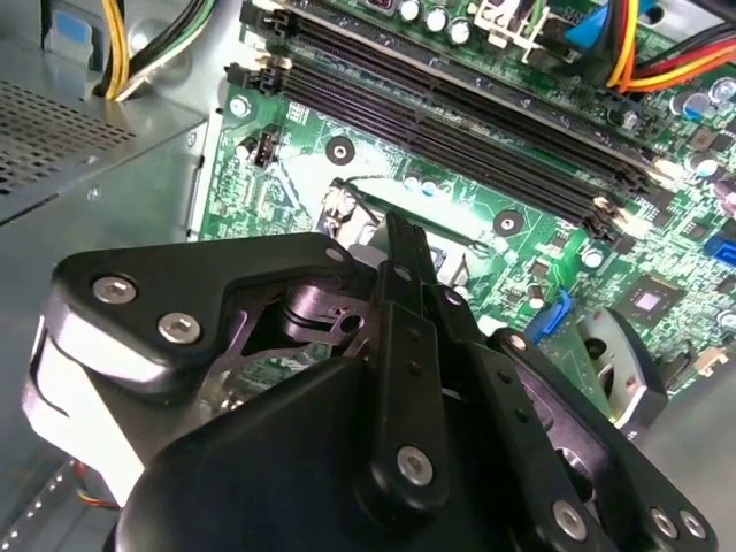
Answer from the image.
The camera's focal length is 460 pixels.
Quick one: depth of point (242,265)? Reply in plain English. The camera sees point (242,265) at a depth of 0.093 m.
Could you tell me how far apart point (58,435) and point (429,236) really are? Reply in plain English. Between point (58,435) and point (429,236), the distance is 0.145 m.
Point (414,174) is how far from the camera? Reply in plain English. The estimated depth of point (414,174) from the camera is 0.184 m.
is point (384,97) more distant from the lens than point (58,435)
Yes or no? Yes.
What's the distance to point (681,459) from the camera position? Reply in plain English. As far as I can tell, point (681,459) is 0.224 m from the camera.
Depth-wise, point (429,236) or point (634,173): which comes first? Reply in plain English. From the camera's viewpoint, the closer of point (429,236) and point (634,173) is point (634,173).
